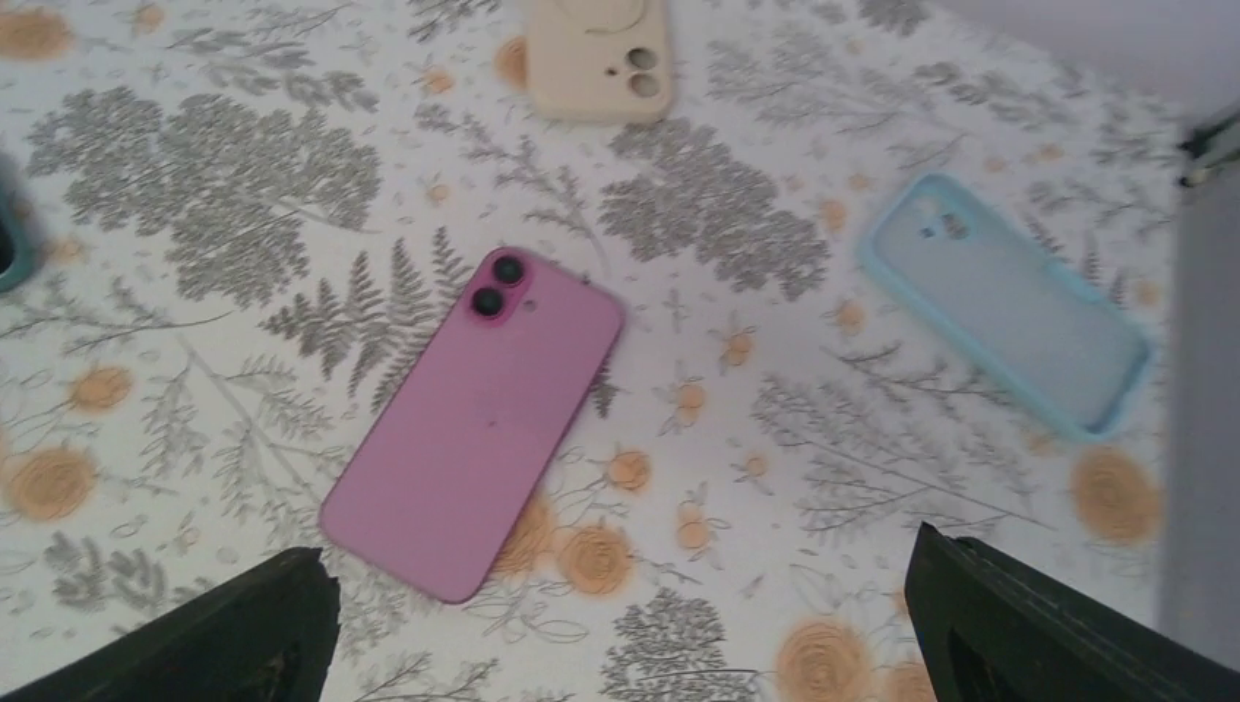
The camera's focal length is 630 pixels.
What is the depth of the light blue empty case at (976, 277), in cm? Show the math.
Real span ≈ 15.4 cm
Endpoints: (891, 208), (1125, 399)
Span in the image = √((1125 - 891)² + (399 - 208)²) = 302 px
Depth = focal length × real span / span in the image = 630 × 15.4 / 302 = 32.1 cm
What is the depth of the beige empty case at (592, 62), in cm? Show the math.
Real span ≈ 7.7 cm
Endpoints: (527, 62), (671, 62)
Span in the image = 671 - 527 = 144 px
Depth = focal length × real span / span in the image = 630 × 7.7 / 144 = 33.7 cm
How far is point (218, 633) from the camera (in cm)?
7.1
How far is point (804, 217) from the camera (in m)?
0.329
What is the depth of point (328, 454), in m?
0.259
